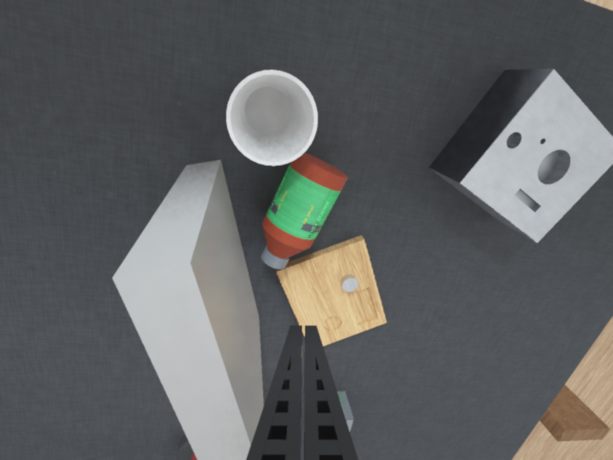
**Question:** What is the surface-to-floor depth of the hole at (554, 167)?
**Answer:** around 1.4 cm

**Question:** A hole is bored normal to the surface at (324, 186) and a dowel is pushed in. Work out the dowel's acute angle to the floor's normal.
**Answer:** around 7 deg

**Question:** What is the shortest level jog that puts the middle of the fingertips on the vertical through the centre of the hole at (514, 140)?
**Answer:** around 24.4 cm

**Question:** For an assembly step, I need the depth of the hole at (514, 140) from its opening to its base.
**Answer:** around 1.1 cm

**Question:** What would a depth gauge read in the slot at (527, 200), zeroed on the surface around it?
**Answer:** around 0.8 cm

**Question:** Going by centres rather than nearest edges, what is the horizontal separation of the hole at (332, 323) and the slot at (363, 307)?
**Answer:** around 4.8 cm

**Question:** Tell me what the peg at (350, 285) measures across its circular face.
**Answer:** around 2.1 cm

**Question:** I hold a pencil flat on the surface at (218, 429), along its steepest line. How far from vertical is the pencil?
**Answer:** around 90 deg

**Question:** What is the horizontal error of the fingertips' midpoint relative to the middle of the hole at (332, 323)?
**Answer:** around 23.6 cm

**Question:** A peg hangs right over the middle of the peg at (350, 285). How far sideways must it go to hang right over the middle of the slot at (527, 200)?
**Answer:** around 21.6 cm

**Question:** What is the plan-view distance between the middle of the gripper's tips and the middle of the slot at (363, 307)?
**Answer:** around 23.4 cm

